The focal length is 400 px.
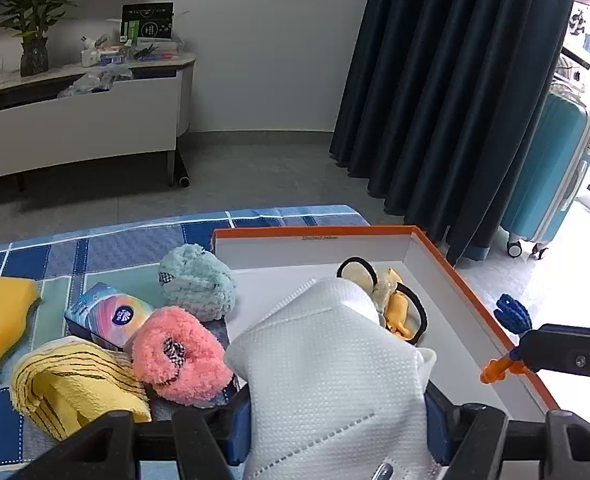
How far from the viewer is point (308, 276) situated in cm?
36.8

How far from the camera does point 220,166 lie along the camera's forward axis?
1.351 metres

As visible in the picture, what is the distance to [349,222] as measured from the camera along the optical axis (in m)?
0.472

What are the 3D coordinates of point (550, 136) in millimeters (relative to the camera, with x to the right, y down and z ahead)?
(721, -330, 959)

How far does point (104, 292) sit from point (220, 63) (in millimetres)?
1220

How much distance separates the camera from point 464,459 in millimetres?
67

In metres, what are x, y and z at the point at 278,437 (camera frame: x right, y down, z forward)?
(-0.006, 0.059, 0.109)

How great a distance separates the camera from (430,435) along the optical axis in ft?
0.344

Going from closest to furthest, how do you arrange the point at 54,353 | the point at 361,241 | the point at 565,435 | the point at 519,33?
the point at 565,435 → the point at 54,353 → the point at 361,241 → the point at 519,33

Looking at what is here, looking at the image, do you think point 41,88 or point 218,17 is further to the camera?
point 218,17

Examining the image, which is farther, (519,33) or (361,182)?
(361,182)

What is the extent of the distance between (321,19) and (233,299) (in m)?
1.318

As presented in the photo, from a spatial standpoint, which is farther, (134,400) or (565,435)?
(134,400)

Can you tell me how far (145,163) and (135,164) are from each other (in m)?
0.036

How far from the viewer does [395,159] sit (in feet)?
4.031

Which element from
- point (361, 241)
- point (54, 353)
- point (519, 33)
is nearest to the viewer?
point (54, 353)

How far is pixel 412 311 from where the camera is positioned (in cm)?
32.9

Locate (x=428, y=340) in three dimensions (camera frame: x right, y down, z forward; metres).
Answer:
(0.113, 0.084, 0.316)

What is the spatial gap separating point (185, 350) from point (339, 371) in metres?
0.147

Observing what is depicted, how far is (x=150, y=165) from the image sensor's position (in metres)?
1.292

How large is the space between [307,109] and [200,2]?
603 mm

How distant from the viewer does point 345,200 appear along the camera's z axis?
1.273 metres

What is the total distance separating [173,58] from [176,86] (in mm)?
167
